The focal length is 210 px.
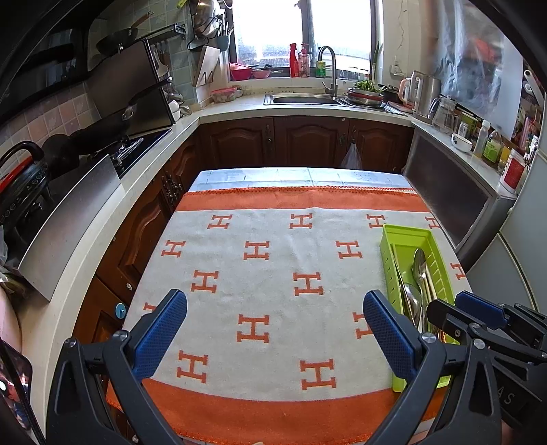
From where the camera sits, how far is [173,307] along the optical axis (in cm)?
9.6

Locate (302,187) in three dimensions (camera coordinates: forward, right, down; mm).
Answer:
(528, 76, -115)

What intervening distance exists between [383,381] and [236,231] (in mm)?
381

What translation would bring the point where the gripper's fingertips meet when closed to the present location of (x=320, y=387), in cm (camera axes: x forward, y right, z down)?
(8.7, 6.3, 16.9)

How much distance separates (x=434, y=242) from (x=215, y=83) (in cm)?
137.5

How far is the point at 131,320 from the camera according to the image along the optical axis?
0.286 metres

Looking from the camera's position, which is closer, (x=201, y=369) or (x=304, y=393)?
(x=304, y=393)

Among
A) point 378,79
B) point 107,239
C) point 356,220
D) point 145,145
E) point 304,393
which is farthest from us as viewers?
point 378,79

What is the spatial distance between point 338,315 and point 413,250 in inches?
8.80

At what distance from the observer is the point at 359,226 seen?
0.425m

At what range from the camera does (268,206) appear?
0.482m

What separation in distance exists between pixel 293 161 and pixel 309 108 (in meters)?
0.289

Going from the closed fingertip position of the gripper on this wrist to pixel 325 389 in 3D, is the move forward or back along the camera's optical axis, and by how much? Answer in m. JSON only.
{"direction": "forward", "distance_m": 0.083}

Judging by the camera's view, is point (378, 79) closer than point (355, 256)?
No

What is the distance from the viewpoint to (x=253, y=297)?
0.323 metres

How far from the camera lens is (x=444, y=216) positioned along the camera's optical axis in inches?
27.02

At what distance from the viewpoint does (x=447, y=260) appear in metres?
0.340

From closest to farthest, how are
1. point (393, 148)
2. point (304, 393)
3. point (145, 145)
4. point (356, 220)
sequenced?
point (304, 393) → point (356, 220) → point (145, 145) → point (393, 148)

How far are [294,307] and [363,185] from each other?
40.7cm

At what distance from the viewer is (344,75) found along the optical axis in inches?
45.05

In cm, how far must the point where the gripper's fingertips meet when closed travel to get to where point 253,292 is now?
21.0

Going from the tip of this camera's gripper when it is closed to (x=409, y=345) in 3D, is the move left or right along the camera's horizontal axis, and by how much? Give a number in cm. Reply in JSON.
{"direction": "right", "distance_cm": 5.6}

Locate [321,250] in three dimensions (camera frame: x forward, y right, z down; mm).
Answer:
(385, 92, 33)

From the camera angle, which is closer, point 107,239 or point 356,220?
point 107,239

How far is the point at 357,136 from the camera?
915 millimetres

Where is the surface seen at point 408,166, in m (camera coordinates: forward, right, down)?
(0.937, 0.746, -0.362)

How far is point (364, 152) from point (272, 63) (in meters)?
0.929
